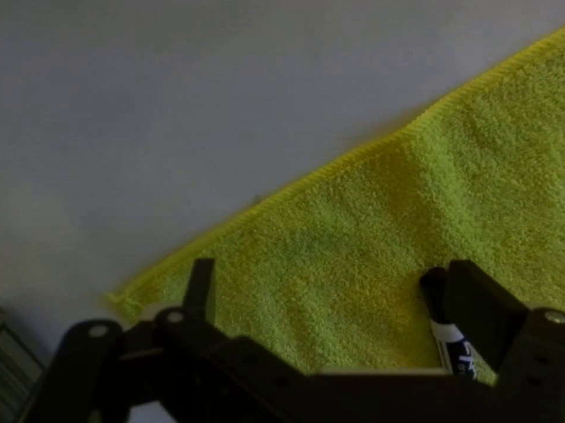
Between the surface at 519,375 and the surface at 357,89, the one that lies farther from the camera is the surface at 357,89.
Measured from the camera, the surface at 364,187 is 218 mm away.
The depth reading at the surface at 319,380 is 89 mm.
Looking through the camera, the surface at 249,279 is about 230 mm away.
